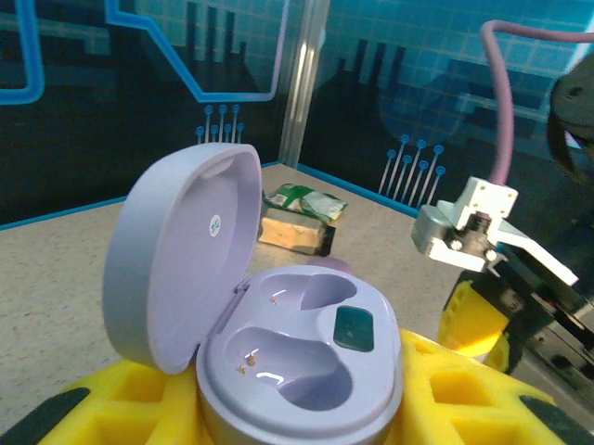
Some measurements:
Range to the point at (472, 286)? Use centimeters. 25.5
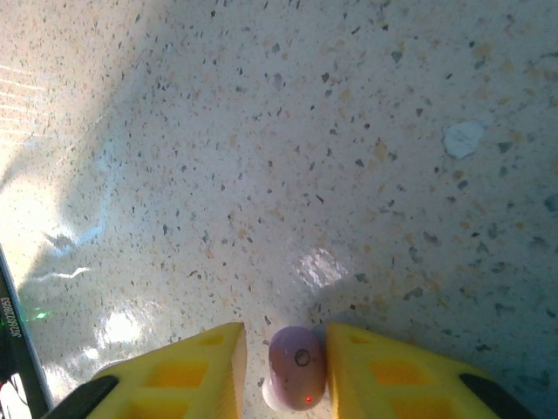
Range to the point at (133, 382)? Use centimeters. 6.2
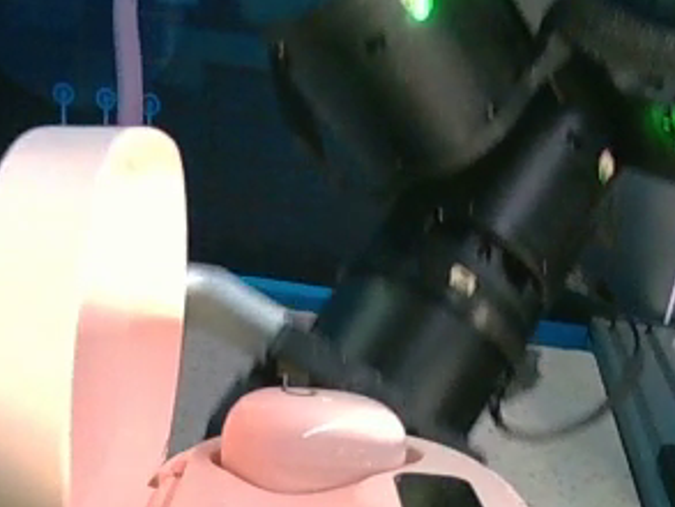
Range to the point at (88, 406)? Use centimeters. 8.3
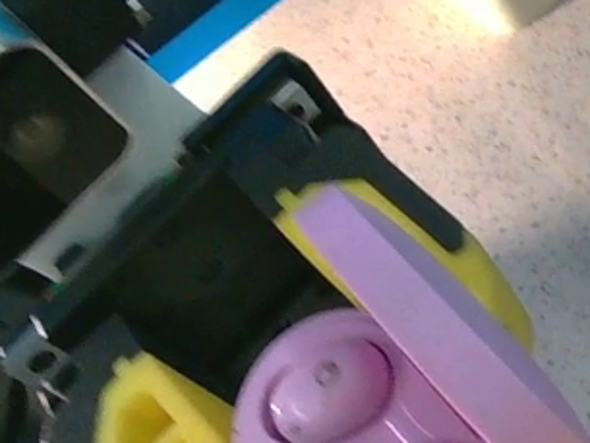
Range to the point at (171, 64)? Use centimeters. 66.5
